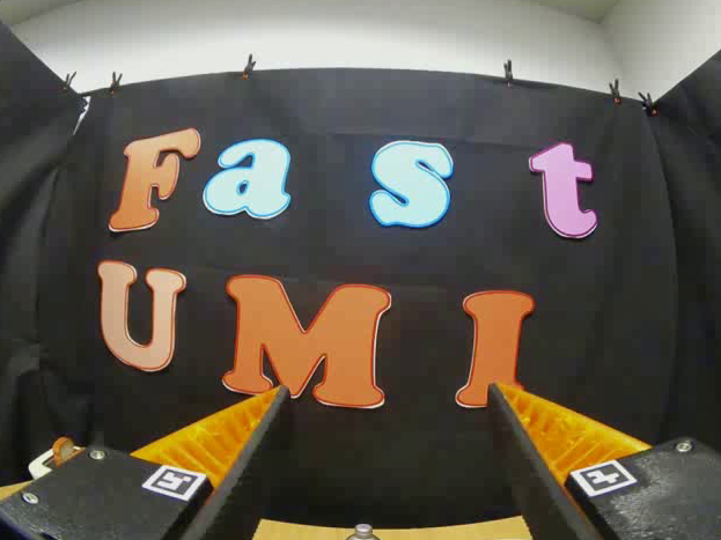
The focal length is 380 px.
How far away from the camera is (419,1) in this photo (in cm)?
137.6

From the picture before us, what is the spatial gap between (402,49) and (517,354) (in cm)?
138.9

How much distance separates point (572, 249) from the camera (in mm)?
753

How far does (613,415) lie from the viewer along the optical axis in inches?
26.96

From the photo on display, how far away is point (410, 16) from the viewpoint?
4.435 feet

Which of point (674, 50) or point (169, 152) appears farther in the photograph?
point (674, 50)

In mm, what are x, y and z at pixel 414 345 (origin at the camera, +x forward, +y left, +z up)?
(751, -107, -176)

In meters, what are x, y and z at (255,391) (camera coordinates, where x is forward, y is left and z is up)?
(0.760, 0.228, -0.303)

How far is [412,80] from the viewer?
0.865m

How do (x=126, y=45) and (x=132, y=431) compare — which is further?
(x=126, y=45)

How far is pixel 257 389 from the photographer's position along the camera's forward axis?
76.0 centimetres

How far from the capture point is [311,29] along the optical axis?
128.7 centimetres

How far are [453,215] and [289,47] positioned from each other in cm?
111.4

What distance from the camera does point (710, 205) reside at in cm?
64.1

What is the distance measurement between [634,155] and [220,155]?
3.591 feet

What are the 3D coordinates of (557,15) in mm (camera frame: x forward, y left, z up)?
(1425, -1076, 1603)

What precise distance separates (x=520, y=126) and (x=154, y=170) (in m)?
0.957

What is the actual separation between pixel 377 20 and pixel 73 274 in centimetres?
163.5

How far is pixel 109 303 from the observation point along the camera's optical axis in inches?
32.38

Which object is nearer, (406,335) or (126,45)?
(406,335)

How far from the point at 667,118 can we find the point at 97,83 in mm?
2087
